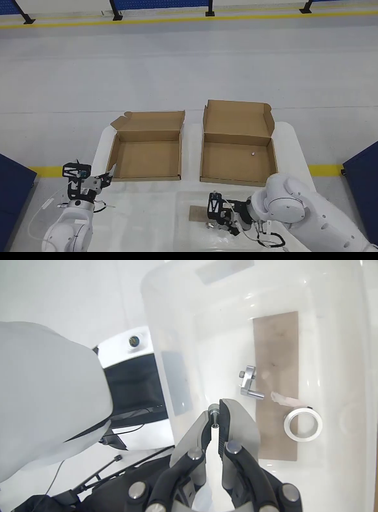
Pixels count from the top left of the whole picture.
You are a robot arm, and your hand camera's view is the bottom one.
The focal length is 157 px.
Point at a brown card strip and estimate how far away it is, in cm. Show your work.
Location: (277, 342)
Endpoints: (275, 315), (280, 459)
Size in pixels = √((280 − 275)² + (459 − 315)²) = 144 px
Real size ≈ 21.3 cm
Distance = focal length × real size / size in pixels = 157 × 21.3 / 144 = 23.2 cm
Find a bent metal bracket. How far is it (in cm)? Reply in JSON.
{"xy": [248, 386], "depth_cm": 22.4}
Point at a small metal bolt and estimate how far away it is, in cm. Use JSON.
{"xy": [213, 412], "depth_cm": 12.5}
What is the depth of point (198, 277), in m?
0.17
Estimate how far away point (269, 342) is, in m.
0.22
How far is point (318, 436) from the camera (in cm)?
22.4
